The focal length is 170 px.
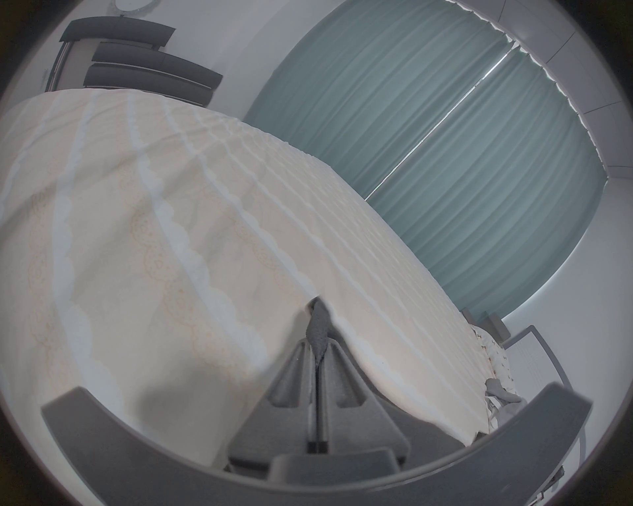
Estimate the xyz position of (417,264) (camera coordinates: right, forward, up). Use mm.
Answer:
(491, 754, -53)

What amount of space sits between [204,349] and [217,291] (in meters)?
0.037

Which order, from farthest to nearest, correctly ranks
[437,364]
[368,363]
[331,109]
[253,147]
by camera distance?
[331,109] > [253,147] > [437,364] > [368,363]

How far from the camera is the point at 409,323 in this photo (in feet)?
0.841

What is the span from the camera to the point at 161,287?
75mm

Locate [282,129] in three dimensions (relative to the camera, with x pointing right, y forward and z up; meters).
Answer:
(-0.310, 1.393, 1.172)

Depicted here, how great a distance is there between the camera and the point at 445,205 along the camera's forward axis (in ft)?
3.485

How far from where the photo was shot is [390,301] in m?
0.258

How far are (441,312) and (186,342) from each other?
65.2 cm

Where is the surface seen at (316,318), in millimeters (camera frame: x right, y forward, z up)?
(0, 111, -44)

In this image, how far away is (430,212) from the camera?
112.9 cm

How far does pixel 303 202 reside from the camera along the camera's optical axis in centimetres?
29.5

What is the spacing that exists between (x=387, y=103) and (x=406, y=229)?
1.000 m

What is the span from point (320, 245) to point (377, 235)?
0.360 m

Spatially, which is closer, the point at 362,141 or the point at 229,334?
the point at 229,334

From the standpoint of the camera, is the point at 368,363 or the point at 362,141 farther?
the point at 362,141

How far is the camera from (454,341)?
384 mm

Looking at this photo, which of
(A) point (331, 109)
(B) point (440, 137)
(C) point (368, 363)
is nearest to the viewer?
(C) point (368, 363)

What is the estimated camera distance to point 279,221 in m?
0.201

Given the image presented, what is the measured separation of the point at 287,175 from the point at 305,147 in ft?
4.186

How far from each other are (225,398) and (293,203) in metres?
0.251

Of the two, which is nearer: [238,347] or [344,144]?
[238,347]

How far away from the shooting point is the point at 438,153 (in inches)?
37.85
